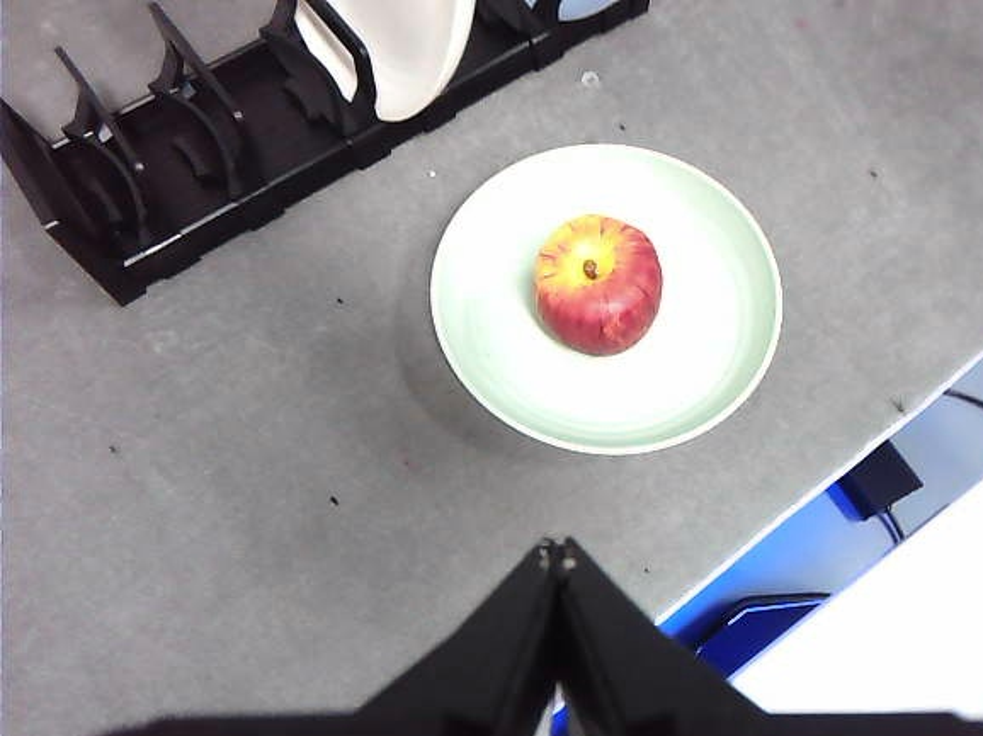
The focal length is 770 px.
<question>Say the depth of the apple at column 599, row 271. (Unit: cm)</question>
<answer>Around 39.9 centimetres.</answer>
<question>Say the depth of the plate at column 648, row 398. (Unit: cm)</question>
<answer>Around 43.6 centimetres.</answer>
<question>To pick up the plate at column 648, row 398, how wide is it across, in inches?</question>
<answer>Maybe 7.9 inches.</answer>
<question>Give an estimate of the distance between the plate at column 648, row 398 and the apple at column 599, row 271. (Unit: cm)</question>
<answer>Best guess: 8.1 centimetres.</answer>
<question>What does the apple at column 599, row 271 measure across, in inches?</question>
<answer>Around 2.6 inches across.</answer>
